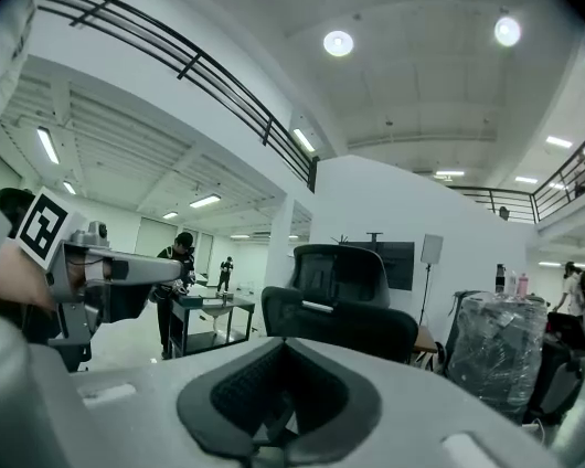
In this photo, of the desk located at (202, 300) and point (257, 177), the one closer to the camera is the desk located at (202, 300).
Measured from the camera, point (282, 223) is 8.7 ft away.
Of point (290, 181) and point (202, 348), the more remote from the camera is point (290, 181).
